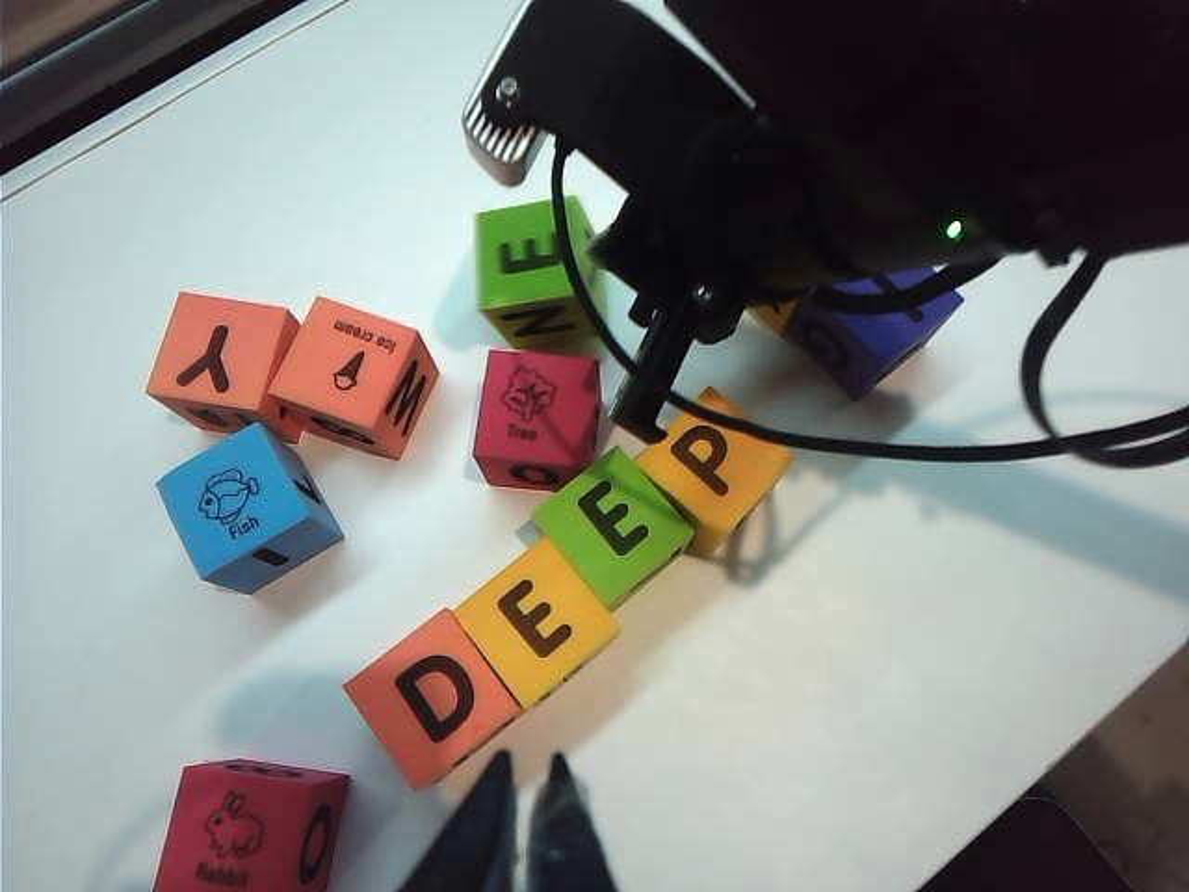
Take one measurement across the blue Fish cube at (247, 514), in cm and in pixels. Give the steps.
Physical size ~ 6.8 cm
Edges: (210, 449), (284, 576)
Size in the image = sqrt((284 - 210)**2 + (576 - 449)**2) = 147 px
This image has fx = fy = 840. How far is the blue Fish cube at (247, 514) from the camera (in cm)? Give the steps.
Depth = focal length * physical size / size in the image = 840 * 6.8 / 147 = 38.9 cm
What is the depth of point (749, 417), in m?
0.423
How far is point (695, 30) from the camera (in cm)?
18.9
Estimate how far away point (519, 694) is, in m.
0.336
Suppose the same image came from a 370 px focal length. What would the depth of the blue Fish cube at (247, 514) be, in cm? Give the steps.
Depth = focal length * physical size / size in the image = 370 * 6.8 / 147 = 17.1 cm
